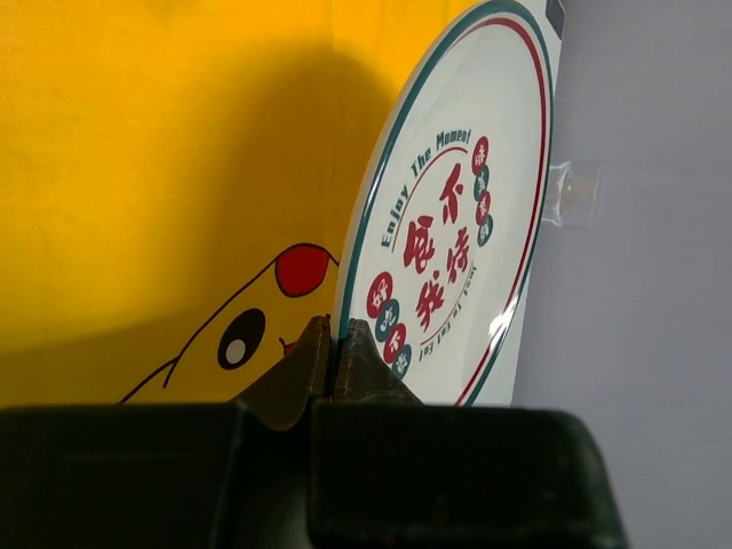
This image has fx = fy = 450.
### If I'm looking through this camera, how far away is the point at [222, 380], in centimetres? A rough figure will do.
19

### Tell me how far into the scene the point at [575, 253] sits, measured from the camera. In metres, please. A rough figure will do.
0.69

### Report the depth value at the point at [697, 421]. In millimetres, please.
647

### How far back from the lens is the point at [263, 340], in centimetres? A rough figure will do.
21

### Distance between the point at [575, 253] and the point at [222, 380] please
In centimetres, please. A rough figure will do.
64

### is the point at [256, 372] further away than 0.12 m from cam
yes

